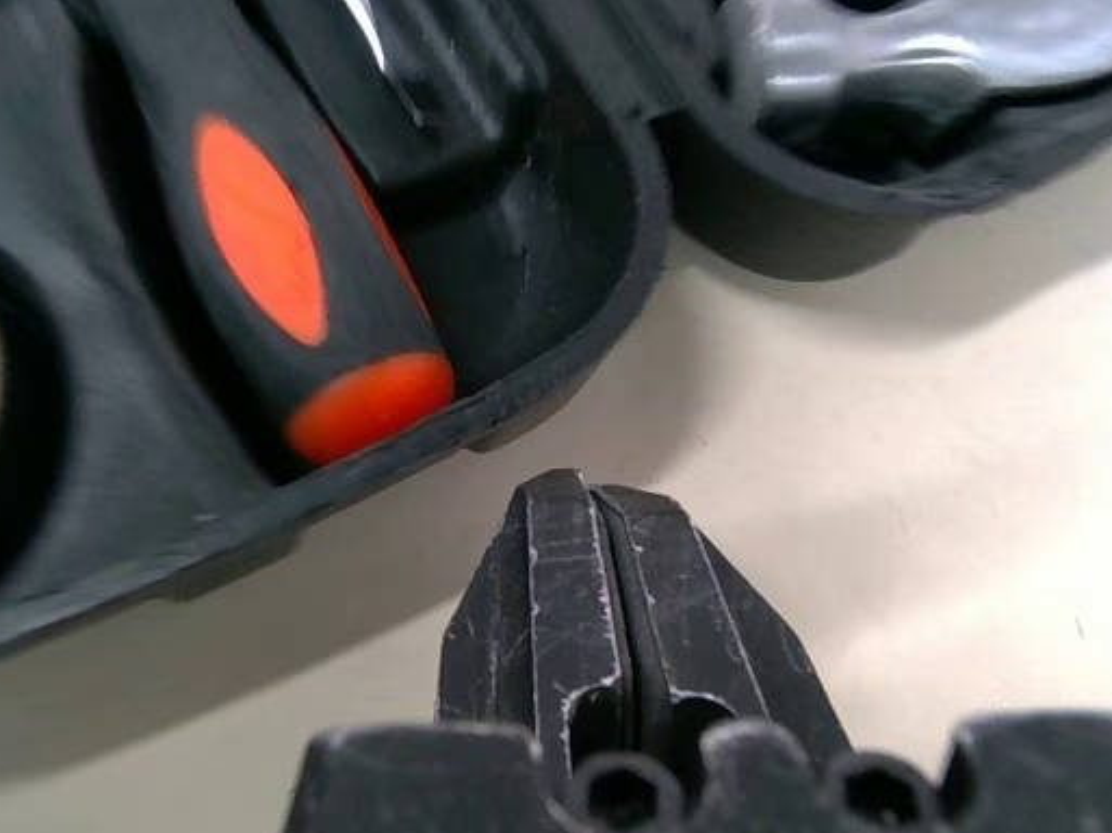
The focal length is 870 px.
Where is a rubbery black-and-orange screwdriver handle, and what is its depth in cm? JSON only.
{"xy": [300, 272], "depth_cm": 10.7}
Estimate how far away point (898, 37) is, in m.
0.134
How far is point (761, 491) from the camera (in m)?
0.128
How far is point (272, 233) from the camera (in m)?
0.108
